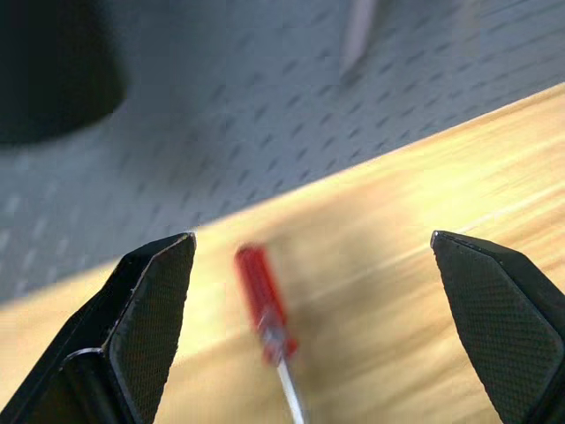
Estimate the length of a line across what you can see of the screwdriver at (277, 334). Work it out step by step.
Actual size ≈ 1.9 cm
Edges: (260, 340), (287, 331)
Size in pixels = √((287 - 260)² + (340 - 331)²) = 28 px
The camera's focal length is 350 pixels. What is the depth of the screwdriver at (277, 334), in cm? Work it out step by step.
Distance = focal length × actual size / size in pixels = 350 × 1.9 / 28 = 23.8 cm
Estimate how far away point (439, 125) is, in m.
0.319
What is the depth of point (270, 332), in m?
0.222
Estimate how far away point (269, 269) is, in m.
0.252
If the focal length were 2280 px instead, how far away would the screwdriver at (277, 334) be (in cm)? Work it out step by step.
Distance = focal length × actual size / size in pixels = 2280 × 1.9 / 28 = 154.7 cm
